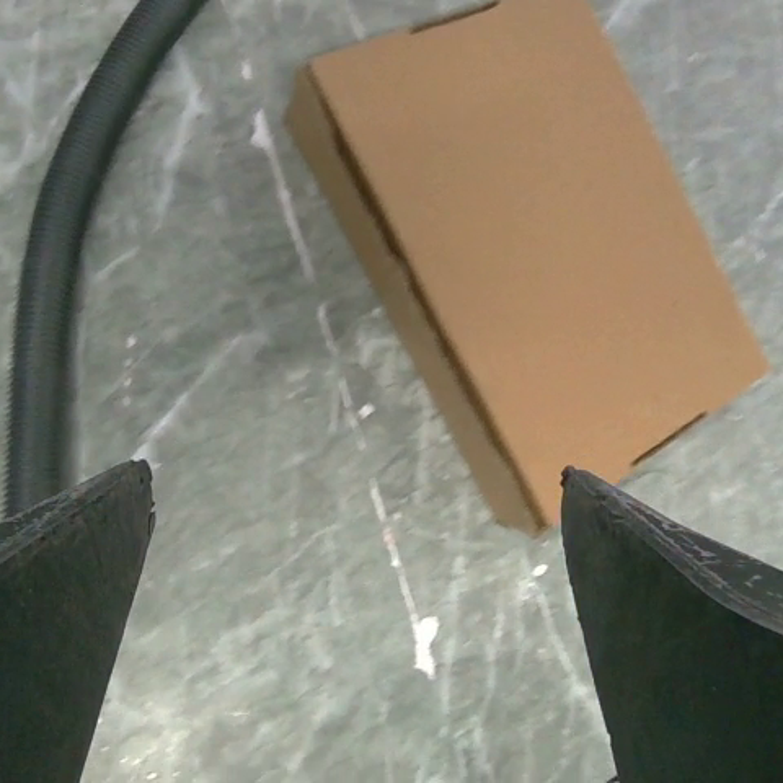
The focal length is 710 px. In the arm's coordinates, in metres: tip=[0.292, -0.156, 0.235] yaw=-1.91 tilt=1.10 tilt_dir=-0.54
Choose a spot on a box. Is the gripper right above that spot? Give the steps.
Box: at (468, 126)
Going straight down, the gripper lands at: (211, 499)
Gap right in the image ≈ 0.111 m
Gap up in the image ≈ 0.192 m
Image right, in the arm's axes = (cos(yaw), sin(yaw)) = (cos(-1.91), sin(-1.91)) = (-0.333, -0.943)
Image up, in the arm's axes = (-sin(yaw), cos(yaw)) = (0.943, -0.333)
Move = gap right · image right + gap up · image up = 0.111 · (-0.333, -0.943) + 0.192 · (0.943, -0.333) = (0.144, -0.169) m
Target = tip + move = (0.292, -0.156) + (0.144, -0.169) = (0.436, -0.325) m
Length of the move = √(0.144² + (-0.169)²) = 0.222 m
Lined up (within 0.02 m)? 0.222 ≥ 0.02, so no
